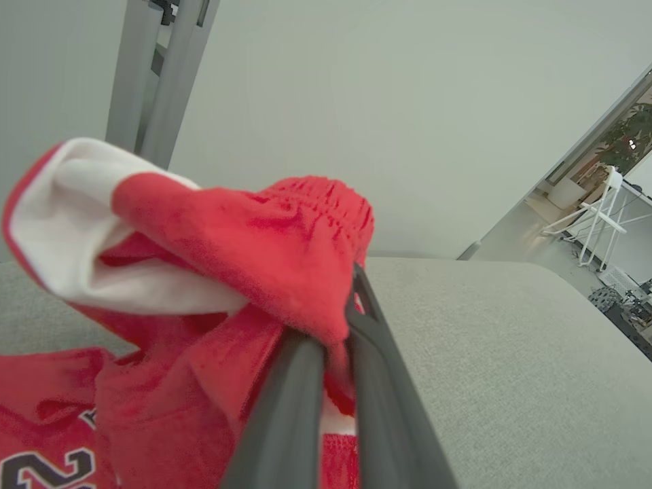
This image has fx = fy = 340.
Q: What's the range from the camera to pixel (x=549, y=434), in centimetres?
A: The camera is 30.3 centimetres from pixel (x=549, y=434).
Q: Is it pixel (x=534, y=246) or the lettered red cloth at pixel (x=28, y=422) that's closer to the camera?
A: The lettered red cloth at pixel (x=28, y=422) sits closer.
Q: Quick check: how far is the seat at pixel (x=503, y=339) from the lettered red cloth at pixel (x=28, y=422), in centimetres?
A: That's roughly 43.2 centimetres.
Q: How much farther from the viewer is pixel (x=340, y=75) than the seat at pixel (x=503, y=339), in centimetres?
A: Depth difference is 9.0 centimetres.
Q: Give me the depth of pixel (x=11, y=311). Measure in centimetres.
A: The depth is 18.5 centimetres.
